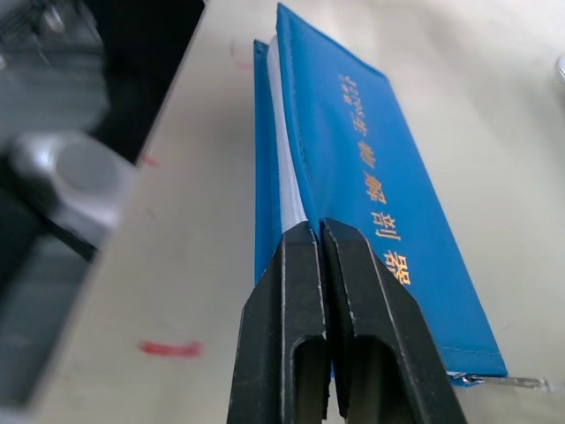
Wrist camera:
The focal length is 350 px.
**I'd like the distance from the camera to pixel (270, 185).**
13.5 centimeters.

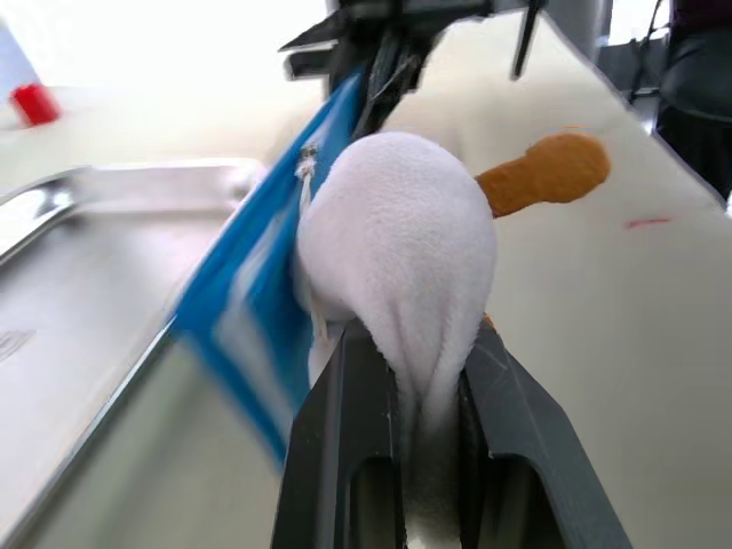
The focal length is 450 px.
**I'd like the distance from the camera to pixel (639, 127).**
29.8 centimeters.

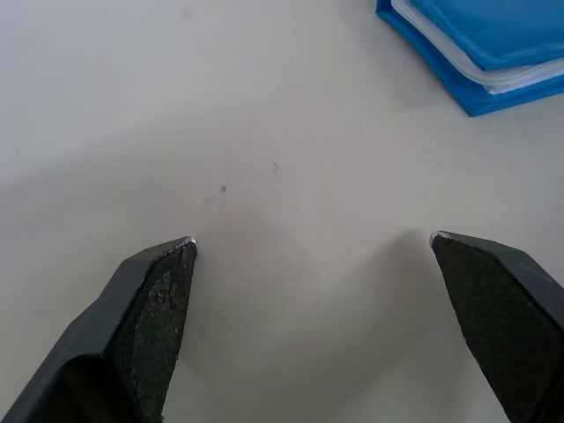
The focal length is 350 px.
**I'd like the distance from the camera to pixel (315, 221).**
11.2 centimeters.

